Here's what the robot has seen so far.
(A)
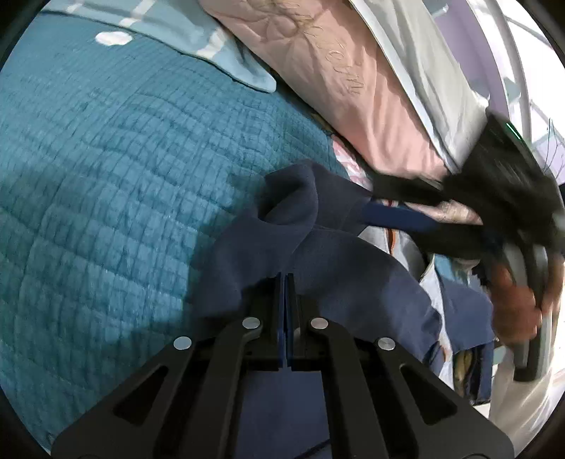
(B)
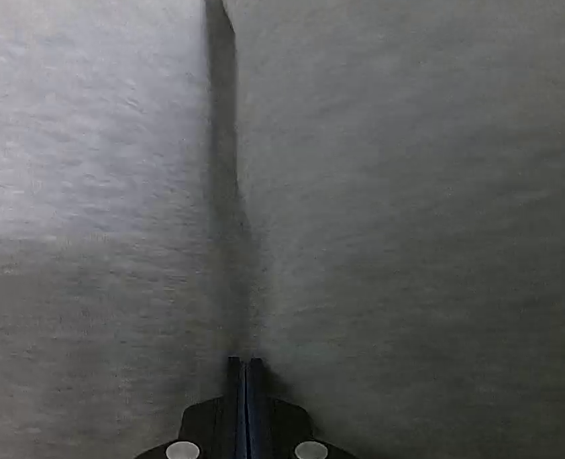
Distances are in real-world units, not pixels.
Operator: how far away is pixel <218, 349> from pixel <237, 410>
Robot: Approximately 4.2 centimetres.
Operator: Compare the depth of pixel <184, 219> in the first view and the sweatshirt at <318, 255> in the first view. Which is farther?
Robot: The sweatshirt at <318, 255> in the first view.
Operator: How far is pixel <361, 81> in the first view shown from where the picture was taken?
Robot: Approximately 18.3 centimetres.
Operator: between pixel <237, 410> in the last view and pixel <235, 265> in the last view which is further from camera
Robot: Pixel <235, 265> in the last view.
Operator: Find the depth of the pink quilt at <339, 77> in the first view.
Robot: Approximately 18.0 centimetres.
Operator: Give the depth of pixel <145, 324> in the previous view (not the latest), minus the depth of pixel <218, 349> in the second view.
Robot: -6.8 centimetres.
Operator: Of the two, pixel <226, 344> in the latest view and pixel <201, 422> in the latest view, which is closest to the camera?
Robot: Pixel <201, 422> in the latest view.
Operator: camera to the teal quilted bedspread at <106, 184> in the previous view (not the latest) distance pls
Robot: Approximately 7.5 centimetres.
